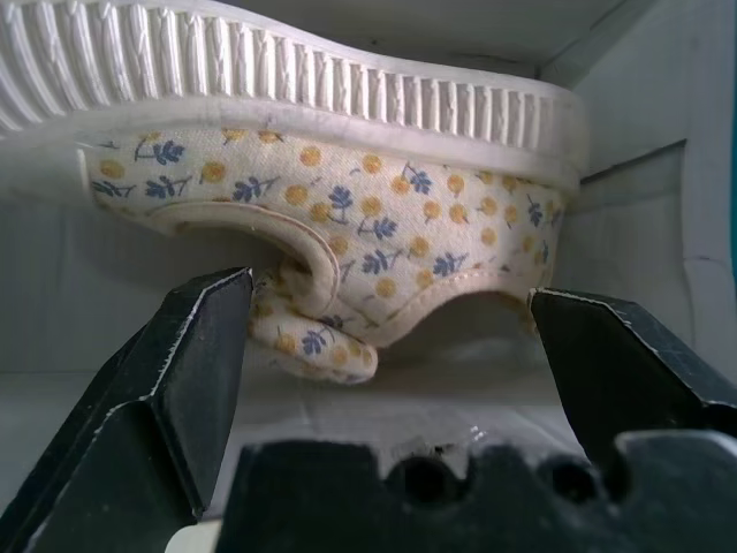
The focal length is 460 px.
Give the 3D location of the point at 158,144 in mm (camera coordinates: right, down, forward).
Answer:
(-50, -32, 110)

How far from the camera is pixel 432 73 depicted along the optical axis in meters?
0.131

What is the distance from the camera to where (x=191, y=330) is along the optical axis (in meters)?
0.069

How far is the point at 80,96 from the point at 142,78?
0.014 meters

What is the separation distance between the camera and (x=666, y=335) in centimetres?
7.0

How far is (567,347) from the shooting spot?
0.089 metres

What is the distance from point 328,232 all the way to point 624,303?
7.6 cm

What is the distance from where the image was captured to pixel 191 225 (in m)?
0.122

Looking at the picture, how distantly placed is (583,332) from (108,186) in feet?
0.366

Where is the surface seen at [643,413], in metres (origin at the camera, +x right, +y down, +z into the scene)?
(0.042, 0.021, 0.068)

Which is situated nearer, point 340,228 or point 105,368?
point 105,368

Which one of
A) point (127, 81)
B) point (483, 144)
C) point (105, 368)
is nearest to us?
point (105, 368)

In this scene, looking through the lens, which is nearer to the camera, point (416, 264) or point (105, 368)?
point (105, 368)

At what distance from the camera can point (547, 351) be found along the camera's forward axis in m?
0.097

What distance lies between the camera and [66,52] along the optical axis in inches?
3.71

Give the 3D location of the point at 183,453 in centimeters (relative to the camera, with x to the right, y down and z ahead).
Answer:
(-2.5, 2.5, 6.3)

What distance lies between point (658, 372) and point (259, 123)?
0.326 ft

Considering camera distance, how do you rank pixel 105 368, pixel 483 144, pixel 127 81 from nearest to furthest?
pixel 105 368 < pixel 127 81 < pixel 483 144

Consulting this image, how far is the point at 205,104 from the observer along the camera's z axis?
108 millimetres

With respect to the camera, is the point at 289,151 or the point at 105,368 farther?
the point at 289,151

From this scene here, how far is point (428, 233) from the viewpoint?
0.448ft

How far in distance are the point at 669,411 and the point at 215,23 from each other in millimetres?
116

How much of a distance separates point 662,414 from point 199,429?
2.67 inches
